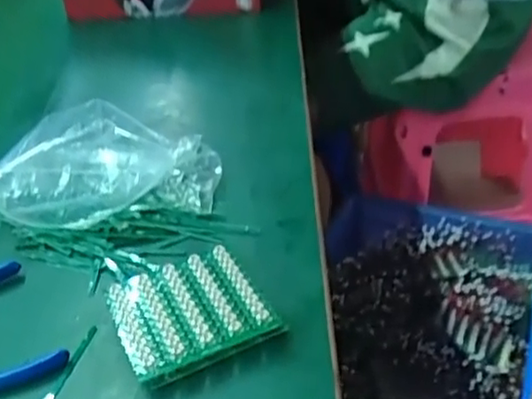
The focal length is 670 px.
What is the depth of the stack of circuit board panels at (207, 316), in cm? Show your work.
Endpoints: (120, 343), (252, 284)
Physical span ≈ 8.9 cm
Span in the image = √((252 - 120)² + (343 - 284)²) = 145 px
Depth = focal length × physical span / span in the image = 670 × 8.9 / 145 = 41.1 cm
